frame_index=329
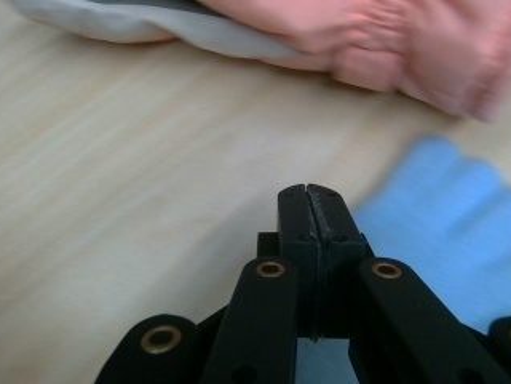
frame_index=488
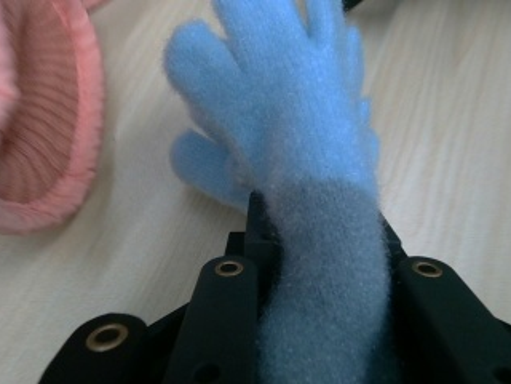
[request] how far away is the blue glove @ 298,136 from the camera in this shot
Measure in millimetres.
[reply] 86 millimeters
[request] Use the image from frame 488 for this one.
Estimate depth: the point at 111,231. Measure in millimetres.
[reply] 134 millimeters
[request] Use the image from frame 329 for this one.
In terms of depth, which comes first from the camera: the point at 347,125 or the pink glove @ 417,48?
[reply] the pink glove @ 417,48
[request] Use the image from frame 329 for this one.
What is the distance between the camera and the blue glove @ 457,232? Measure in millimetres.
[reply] 129 millimeters
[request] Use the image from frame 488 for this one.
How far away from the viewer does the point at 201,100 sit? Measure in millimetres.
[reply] 99 millimeters
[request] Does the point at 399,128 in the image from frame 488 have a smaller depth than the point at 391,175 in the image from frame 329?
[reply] no
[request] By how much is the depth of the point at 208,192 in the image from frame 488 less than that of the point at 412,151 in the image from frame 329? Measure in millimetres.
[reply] 26 millimeters
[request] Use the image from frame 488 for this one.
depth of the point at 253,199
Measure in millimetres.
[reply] 96 millimeters
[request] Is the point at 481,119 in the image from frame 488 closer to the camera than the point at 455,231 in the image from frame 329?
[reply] no
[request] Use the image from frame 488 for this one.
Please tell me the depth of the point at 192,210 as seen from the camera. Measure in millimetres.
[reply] 140 millimeters
